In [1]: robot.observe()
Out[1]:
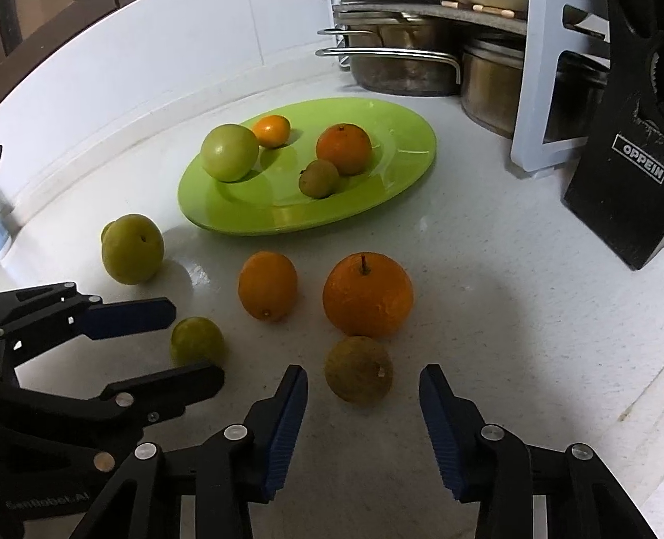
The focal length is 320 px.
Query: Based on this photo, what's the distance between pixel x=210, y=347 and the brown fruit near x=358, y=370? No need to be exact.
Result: roughly 73 millimeters
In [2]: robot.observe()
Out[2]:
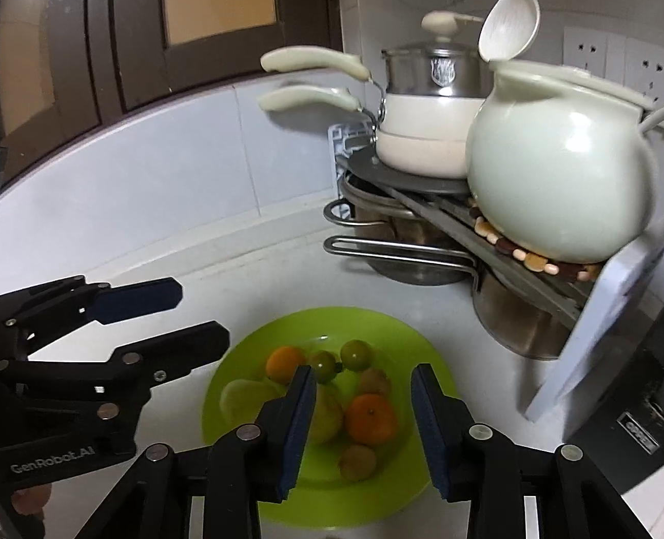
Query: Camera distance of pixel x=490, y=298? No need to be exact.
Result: roughly 285 millimeters
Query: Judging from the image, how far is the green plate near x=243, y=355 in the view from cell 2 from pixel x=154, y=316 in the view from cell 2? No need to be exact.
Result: roughly 187 millimeters
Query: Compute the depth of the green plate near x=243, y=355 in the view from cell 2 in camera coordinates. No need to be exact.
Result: roughly 302 millimeters
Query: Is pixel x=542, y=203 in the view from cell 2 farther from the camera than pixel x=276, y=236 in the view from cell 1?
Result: no
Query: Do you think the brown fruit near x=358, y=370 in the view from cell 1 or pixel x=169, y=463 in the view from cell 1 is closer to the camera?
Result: pixel x=169, y=463 in the view from cell 1
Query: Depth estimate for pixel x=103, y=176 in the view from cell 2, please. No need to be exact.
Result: roughly 352 millimeters
